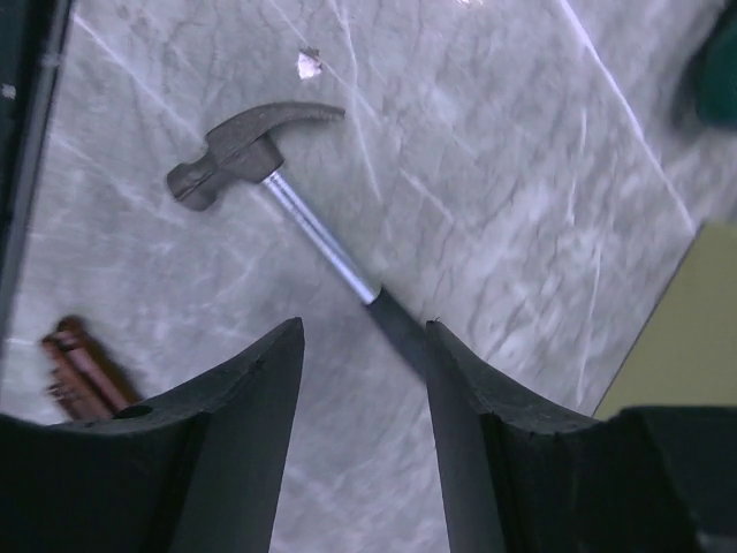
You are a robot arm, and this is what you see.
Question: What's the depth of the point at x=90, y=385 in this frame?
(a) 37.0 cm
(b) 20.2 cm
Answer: b

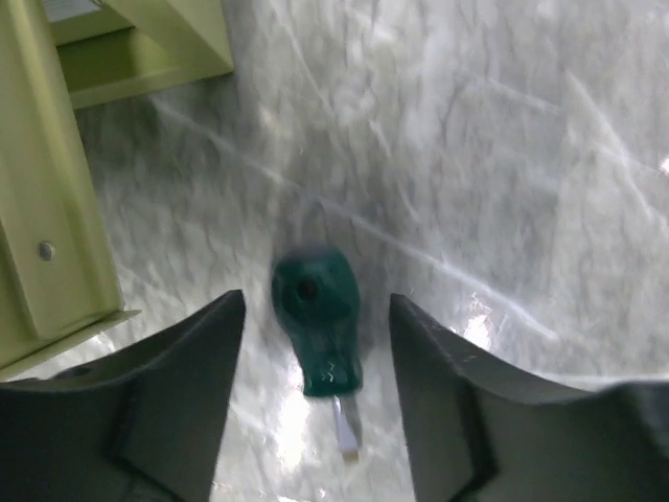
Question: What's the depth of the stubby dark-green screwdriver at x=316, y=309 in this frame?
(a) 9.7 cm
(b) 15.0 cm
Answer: b

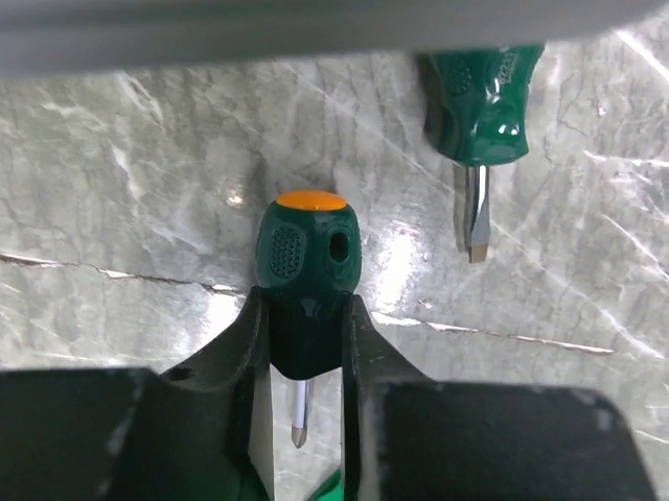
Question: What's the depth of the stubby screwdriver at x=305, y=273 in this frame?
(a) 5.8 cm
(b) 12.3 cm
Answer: b

